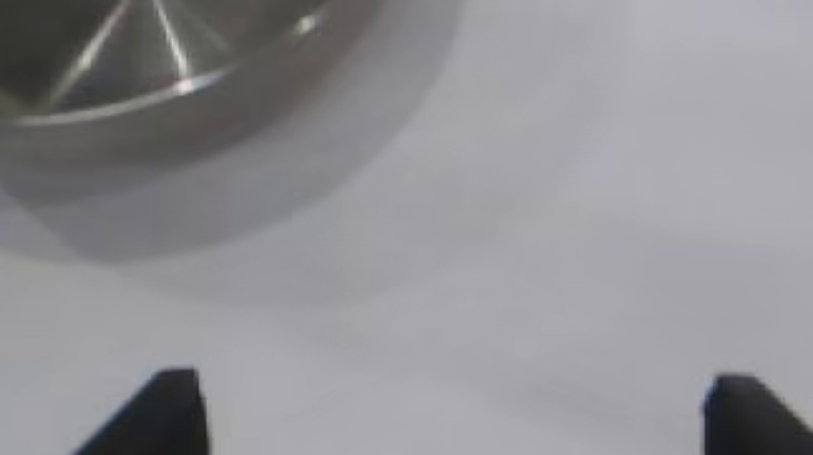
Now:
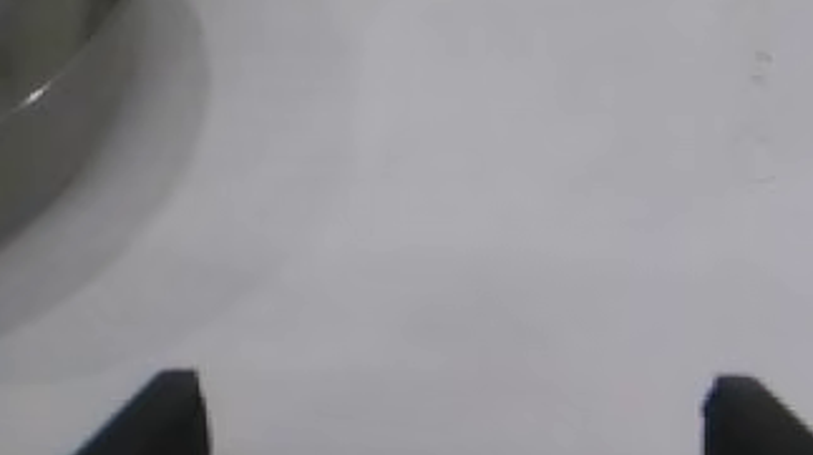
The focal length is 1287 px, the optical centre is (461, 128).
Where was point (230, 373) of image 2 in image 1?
[440, 345]
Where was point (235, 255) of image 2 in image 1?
[464, 207]
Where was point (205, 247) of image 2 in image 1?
[434, 191]
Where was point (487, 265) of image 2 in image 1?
[739, 279]
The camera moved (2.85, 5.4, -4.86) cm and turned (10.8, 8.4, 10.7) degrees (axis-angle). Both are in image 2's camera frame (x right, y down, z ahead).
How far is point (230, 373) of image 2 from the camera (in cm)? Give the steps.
In image 1: (440, 345)
Lens distortion: small
With the camera's turn undone = (440, 345) rotated by (-10.8, -8.4, -10.7) degrees = (311, 627)
Disparity in y = 627 - 373 = 254 px
Pixels from centre = 627 - 128 = 499 px
Depth = (focal length * move down - pixels from centre * move ahead) / disparity = (1287 * 5.4 - 499 * (-4.86)) / 254 = (6949.8 - (-2425.14)) / 254 = 9374.94 / 254 = 36.9 cm
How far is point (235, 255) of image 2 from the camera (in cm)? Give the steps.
In image 1: (464, 207)
Lens distortion: small
With the camera's turn undone = (464, 207) rotated by (-10.8, -8.4, -10.7) degrees = (310, 473)
Disparity in y = 473 - 255 = 218 px
Pixels from centre = 473 - 128 = 345 px
Depth = (focal length * move down - pixels from centre * move ahead) / disparity = (1287 * 5.4 - 345 * (-4.86)) / 218 = (6949.8 - (-1676.7)) / 218 = 8626.5 / 218 = 39.6 cm
